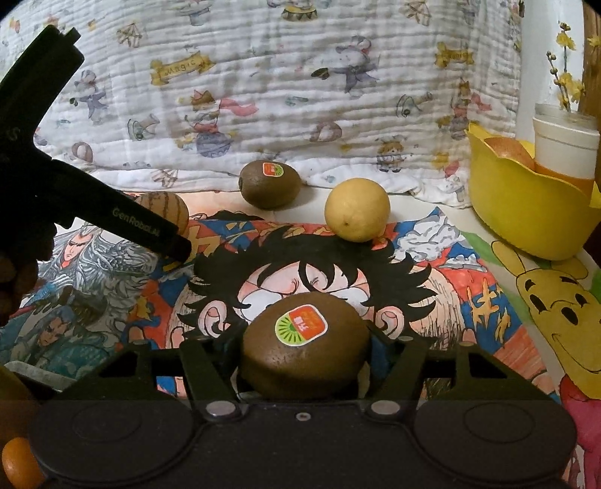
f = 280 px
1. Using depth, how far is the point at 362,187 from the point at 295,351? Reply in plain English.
Straight-line distance, the point at 362,187 to the point at 295,351: 16.3 centimetres.
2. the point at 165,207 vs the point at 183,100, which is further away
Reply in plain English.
Of the point at 165,207 and the point at 183,100, the one with the larger depth is the point at 183,100.
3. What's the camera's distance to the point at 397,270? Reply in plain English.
The point at 397,270 appears at a camera distance of 21.4 centimetres.
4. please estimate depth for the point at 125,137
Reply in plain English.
The distance between the lens and the point at 125,137 is 26.2 centimetres.
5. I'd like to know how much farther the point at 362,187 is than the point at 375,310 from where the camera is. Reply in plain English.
From the camera, the point at 362,187 is more distant than the point at 375,310 by 4.1 centimetres.
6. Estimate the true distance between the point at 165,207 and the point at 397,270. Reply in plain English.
The actual distance between the point at 165,207 and the point at 397,270 is close to 19.3 centimetres.
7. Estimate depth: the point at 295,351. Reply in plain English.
From where the picture was taken, the point at 295,351 is about 10.0 centimetres away.
